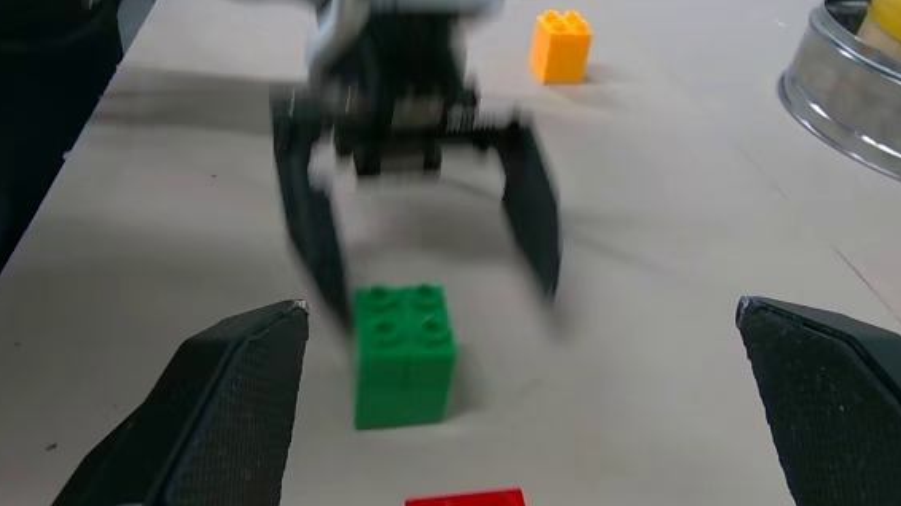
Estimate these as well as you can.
Q: If this were one lens of a stereo pair, which would show the smaller disparity between left and right images: the green cube near 406,350 or the orange-yellow cube near 562,40?
A: the orange-yellow cube
Q: Looking from the camera, should the label 'the green cube near 406,350 is on the left of the orange-yellow cube near 562,40' be rejected?
A: no
Q: If the green cube near 406,350 were in the middle of the frame, which direction, left or right, would the camera turn to put the orange-yellow cube near 562,40 there instead?
A: right
Q: Which would a tape measure from the camera show a smaller reading for, the orange-yellow cube near 562,40 or the green cube near 406,350?
A: the green cube
